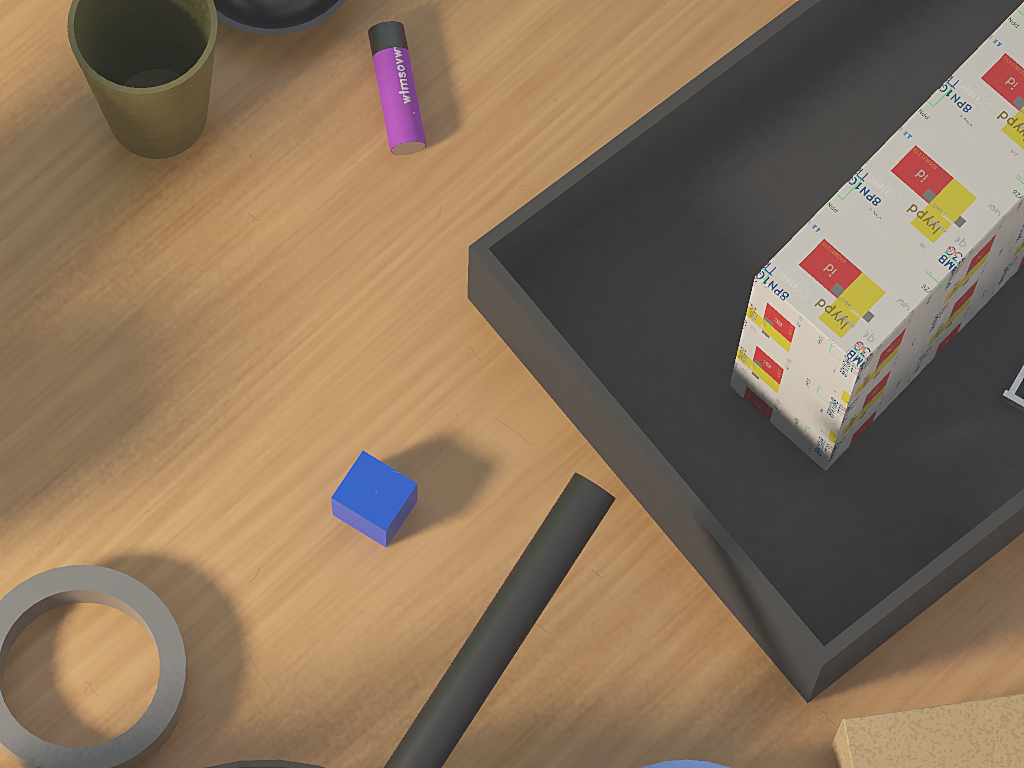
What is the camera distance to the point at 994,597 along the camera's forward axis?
6.348 ft

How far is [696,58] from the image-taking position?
201.7cm

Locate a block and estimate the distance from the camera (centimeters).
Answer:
[374, 499], 191.3 centimeters

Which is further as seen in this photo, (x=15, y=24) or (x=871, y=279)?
(x=15, y=24)

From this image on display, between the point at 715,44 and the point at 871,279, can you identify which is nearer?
the point at 871,279

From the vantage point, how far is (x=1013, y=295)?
1979mm

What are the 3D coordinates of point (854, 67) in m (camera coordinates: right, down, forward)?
(0.171, -0.158, 2.014)

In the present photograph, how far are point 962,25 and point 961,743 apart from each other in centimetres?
38.3

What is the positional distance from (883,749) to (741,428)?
0.187 m

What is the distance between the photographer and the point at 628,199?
1.990 m

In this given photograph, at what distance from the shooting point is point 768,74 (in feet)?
6.536

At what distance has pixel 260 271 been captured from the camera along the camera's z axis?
197.8 centimetres

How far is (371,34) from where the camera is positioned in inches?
78.83

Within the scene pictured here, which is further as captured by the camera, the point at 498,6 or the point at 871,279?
the point at 498,6

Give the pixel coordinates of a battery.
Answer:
(397, 88)

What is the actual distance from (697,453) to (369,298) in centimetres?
17.8

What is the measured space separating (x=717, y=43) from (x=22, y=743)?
49.4 centimetres

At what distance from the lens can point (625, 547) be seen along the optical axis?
1939 millimetres

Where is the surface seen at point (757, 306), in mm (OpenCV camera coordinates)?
(112, -35, 1836)
